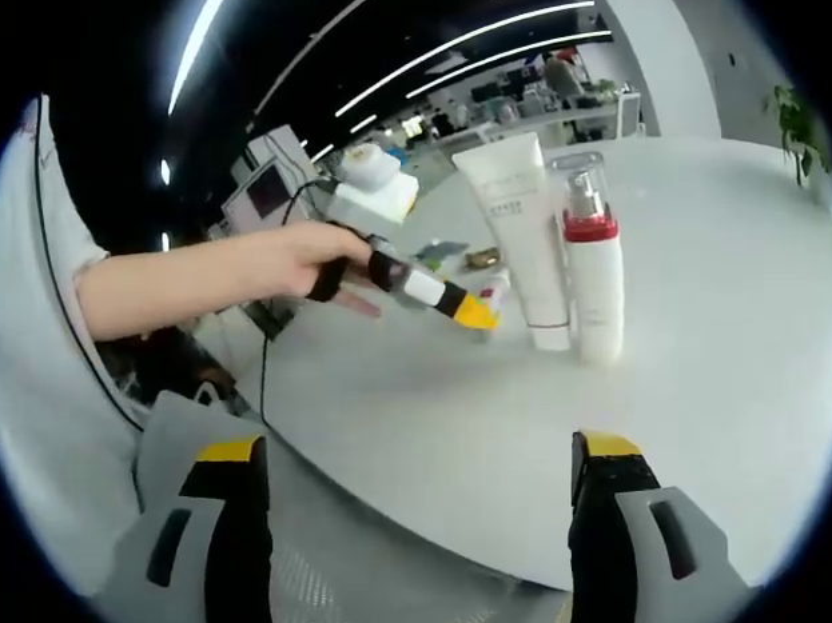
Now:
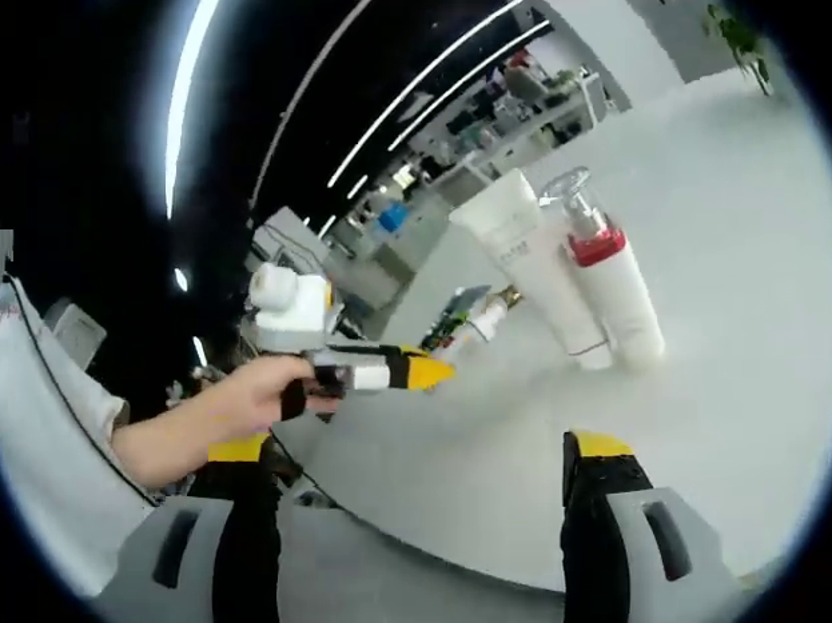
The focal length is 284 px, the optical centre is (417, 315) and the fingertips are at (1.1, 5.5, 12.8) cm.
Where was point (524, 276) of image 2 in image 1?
[508, 234]
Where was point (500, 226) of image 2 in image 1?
[500, 179]
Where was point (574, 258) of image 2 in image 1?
[564, 231]
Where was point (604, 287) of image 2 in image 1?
[583, 269]
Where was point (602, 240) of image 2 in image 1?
[596, 223]
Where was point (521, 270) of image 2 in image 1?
[508, 227]
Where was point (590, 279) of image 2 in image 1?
[573, 257]
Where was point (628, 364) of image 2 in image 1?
[582, 354]
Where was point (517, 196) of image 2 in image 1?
[526, 158]
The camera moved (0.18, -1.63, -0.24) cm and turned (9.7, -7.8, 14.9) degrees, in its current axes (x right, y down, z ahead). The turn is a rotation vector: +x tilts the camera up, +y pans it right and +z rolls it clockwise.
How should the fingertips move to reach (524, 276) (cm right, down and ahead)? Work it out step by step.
In image 1: (508, 234)
Lens distortion: too large to triangulate
Depth ≈ 19.1 cm
Right of the camera ≈ 7.6 cm
Down from the camera ≈ -2.8 cm
Offset = (right, down, depth) − fingertips = (7.6, -2.8, 19.1) − (1.1, 5.5, 12.8) = (6.5, -8.3, 6.3) cm
Between the fingers? no
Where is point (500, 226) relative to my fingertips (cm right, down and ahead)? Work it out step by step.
In image 1: (500, 179)
Lens distortion: too large to triangulate
Depth ≈ 17.7 cm
Right of the camera ≈ 5.5 cm
Down from the camera ≈ -6.0 cm
Offset = (right, down, depth) − fingertips = (5.5, -6.0, 17.7) − (1.1, 5.5, 12.8) = (4.4, -11.5, 4.9) cm
Between the fingers? no
